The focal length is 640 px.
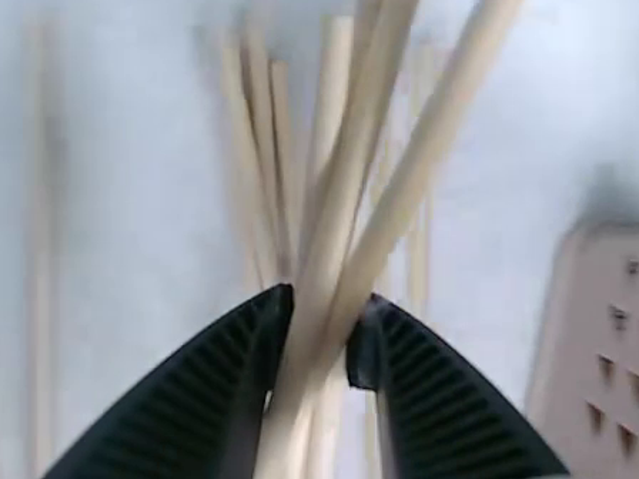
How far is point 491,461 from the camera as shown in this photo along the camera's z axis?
0.288 ft

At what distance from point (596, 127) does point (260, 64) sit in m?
0.115

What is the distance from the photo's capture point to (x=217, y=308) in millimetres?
202

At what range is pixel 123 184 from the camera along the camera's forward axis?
19.2 centimetres

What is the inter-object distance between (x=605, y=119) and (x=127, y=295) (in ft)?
0.546

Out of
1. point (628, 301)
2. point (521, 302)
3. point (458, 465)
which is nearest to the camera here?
point (458, 465)

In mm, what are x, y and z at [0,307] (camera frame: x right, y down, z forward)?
(-91, 19, 191)

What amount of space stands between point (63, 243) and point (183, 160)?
4.2 cm

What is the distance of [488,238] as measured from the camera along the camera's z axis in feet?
0.702

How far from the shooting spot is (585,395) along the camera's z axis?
0.199 m

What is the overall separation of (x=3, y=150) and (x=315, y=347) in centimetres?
11.1

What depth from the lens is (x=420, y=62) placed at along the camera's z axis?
20.1 centimetres

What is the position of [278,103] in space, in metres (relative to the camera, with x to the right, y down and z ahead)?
(-0.012, -0.041, 0.195)

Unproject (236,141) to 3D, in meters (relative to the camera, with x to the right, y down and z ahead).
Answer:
(-0.025, -0.030, 0.195)

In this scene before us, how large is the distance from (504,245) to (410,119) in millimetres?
54

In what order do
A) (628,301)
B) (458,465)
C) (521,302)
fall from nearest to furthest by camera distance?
1. (458,465)
2. (628,301)
3. (521,302)

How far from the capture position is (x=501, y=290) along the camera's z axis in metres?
0.217

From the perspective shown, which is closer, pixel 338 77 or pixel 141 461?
pixel 141 461

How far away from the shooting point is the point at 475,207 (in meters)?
0.211

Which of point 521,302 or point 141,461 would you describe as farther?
point 521,302

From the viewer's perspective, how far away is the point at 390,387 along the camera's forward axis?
10.8 cm

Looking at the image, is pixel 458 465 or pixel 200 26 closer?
pixel 458 465

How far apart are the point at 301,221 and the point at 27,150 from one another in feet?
0.260
